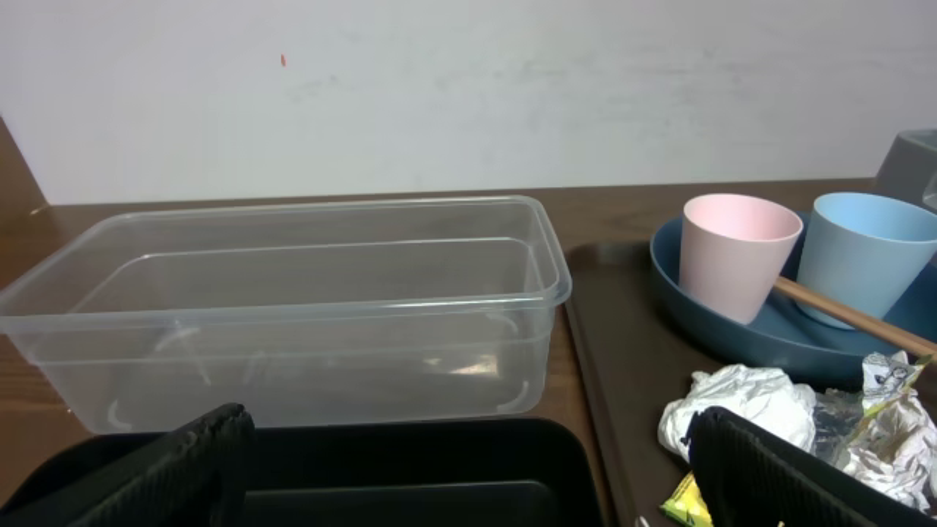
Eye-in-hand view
How far is the black tray near (x=489, y=473) from where the fingertips are? Report lengths in millimeters. No need to be exact. Format: JSON
Answer: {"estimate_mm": 182}
